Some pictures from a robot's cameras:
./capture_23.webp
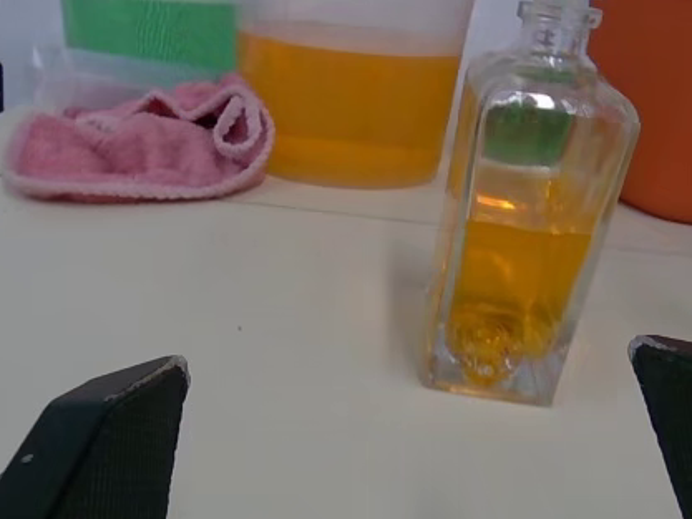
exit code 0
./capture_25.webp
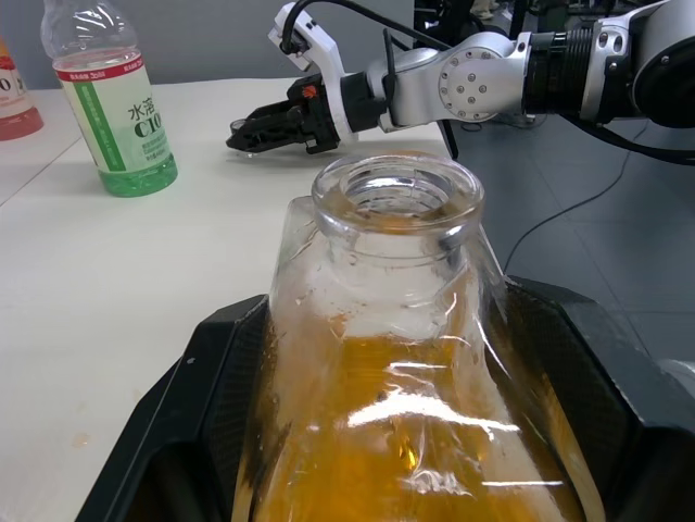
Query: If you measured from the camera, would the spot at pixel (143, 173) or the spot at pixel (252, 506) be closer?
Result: The spot at pixel (252, 506)
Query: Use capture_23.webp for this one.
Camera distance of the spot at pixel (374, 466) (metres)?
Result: 0.210 m
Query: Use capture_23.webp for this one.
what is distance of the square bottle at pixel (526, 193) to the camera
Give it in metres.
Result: 0.228 m
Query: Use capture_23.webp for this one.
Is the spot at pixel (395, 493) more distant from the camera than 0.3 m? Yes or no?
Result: No
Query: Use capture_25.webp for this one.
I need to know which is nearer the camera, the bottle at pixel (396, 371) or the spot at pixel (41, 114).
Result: The bottle at pixel (396, 371)
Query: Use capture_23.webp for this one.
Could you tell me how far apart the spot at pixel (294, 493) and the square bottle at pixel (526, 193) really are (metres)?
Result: 0.126 m
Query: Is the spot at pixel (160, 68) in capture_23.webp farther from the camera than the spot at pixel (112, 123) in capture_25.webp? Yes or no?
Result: Yes
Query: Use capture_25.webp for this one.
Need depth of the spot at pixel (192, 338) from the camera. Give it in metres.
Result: 0.074 m
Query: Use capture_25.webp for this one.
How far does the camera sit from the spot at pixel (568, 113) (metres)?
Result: 0.318 m
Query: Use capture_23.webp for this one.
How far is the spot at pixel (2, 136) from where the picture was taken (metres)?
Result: 0.488 m
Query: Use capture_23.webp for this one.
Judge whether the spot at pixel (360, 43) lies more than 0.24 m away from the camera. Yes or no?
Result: Yes
